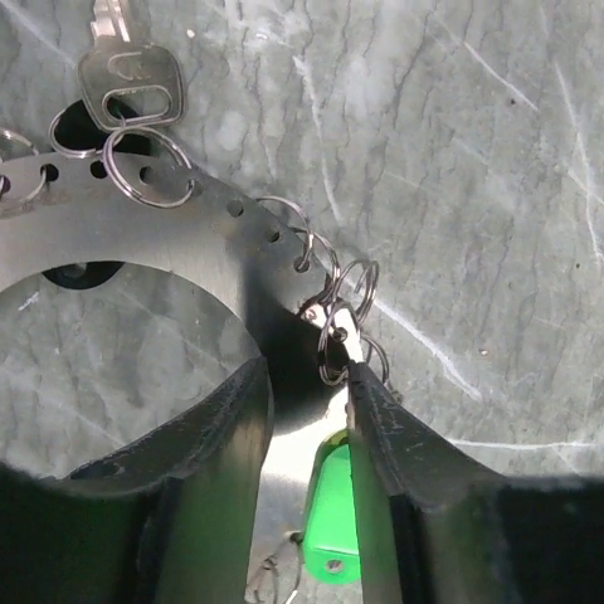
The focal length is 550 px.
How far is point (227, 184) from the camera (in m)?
0.142
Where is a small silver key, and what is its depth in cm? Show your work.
Position in the image: (125, 68)
Endpoints: (78, 68), (173, 57)
Size in pixels = √((173 − 78)² + (68 − 57)²) = 96 px
Physical size ≈ 2.3 cm
Depth = focal length × physical size / size in pixels = 550 × 2.3 / 96 = 13.2 cm
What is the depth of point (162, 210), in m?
0.136
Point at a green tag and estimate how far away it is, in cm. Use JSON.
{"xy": [329, 537], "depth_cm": 16.2}
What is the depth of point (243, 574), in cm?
10.6
